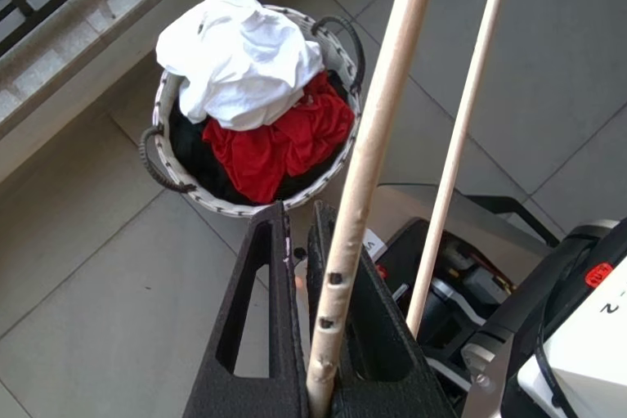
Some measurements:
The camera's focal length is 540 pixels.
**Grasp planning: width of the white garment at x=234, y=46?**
9.4 inches.

